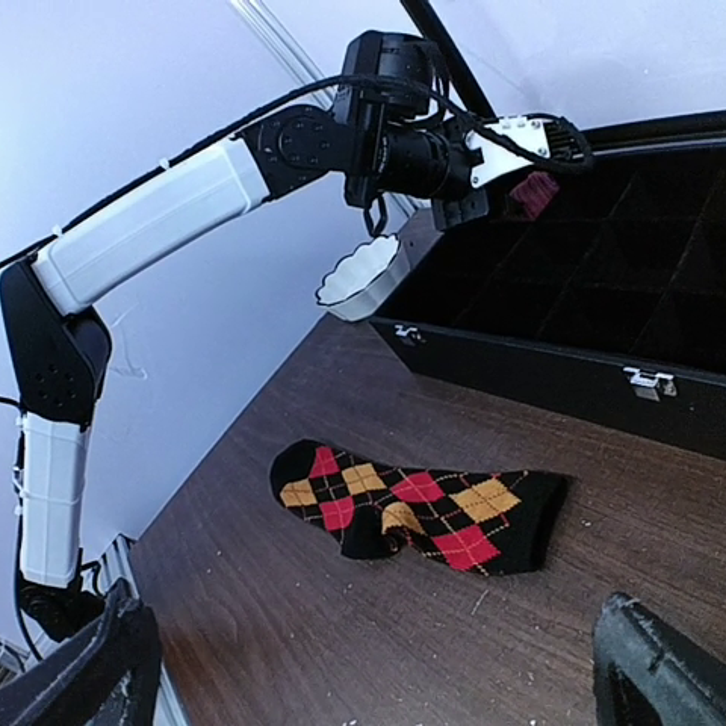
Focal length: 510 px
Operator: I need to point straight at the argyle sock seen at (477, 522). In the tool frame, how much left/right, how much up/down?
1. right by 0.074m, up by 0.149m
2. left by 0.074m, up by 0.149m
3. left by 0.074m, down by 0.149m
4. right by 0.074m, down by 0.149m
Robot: 4. right by 0.074m, down by 0.149m
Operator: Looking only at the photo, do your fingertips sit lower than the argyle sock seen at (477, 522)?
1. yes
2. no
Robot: 1. yes
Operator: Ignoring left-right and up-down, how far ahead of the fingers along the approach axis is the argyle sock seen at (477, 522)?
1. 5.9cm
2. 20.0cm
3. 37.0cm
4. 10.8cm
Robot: 2. 20.0cm
